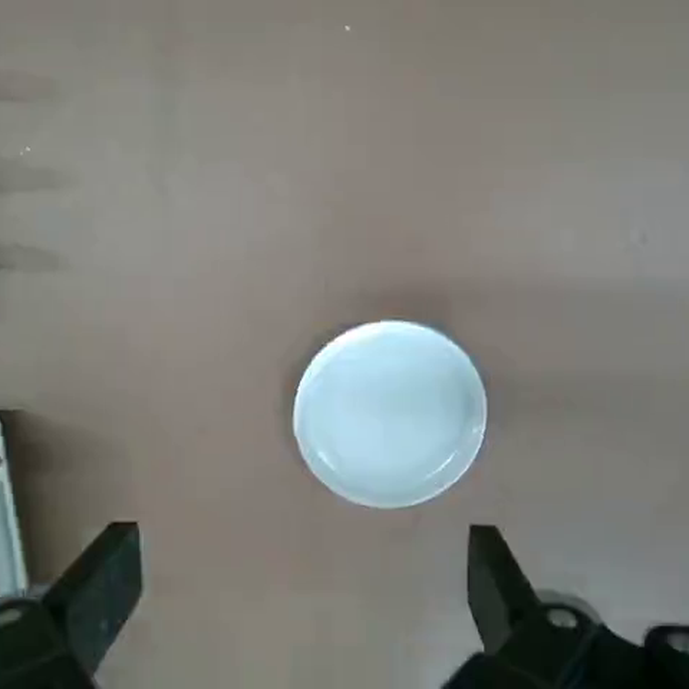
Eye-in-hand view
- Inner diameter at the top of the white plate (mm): 169
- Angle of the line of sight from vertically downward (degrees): 10
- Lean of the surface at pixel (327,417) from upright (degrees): 87
